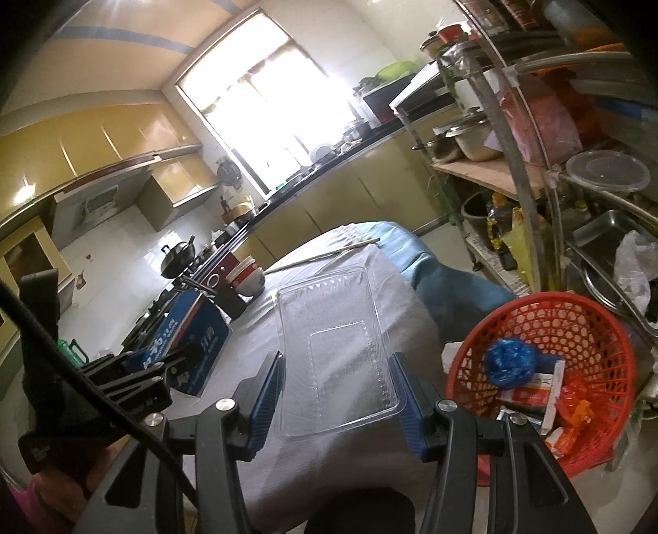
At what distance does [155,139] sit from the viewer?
137.5 centimetres

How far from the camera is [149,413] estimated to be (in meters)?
0.106

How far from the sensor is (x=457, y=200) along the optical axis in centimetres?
101.4

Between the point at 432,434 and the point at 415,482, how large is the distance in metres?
0.277

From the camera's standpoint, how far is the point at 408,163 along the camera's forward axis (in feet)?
4.635

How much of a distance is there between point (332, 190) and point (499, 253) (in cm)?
115.1

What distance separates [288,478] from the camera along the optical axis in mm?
222

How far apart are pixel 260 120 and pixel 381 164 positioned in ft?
4.209

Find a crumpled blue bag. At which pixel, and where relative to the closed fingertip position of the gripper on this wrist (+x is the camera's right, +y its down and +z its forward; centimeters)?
[510,364], offset (21.8, 5.6, 11.7)

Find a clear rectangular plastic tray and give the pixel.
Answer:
[333,345]

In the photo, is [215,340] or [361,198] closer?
[215,340]

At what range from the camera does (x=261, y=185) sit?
86.58 inches

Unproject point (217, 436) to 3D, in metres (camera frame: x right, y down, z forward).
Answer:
(-0.035, 0.044, 0.061)

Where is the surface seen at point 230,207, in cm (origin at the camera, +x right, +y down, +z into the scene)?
(-95.3, -76.9, 214.8)

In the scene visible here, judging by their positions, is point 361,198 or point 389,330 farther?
point 361,198

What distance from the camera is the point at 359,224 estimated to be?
2.358 ft

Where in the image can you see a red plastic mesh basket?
(576, 329)

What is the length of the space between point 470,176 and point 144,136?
215.5cm

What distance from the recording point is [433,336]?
11.39 inches
